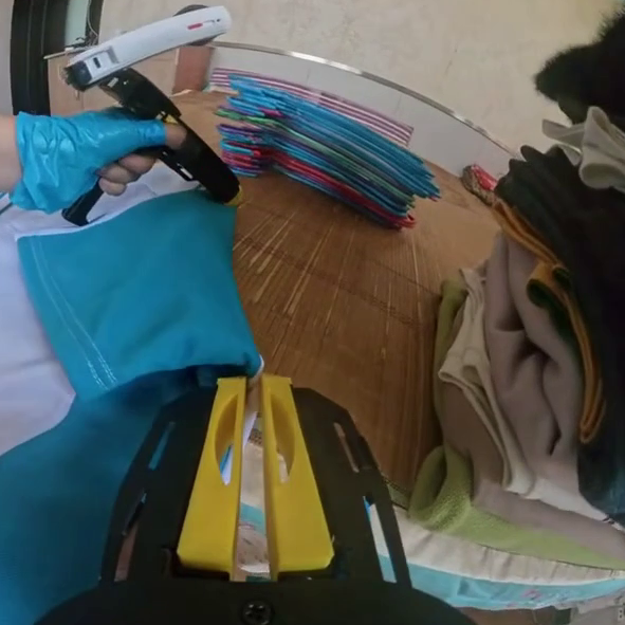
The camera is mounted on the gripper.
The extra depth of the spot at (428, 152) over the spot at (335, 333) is 164.2 cm.
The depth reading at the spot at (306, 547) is 5.2 cm.
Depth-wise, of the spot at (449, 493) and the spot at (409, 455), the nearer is the spot at (449, 493).
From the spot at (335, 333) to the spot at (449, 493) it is 17.6 cm.
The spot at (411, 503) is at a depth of 19.2 cm.
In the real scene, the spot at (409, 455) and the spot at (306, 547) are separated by 20.9 cm, point to point.
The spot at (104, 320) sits 17.6 cm from the camera.
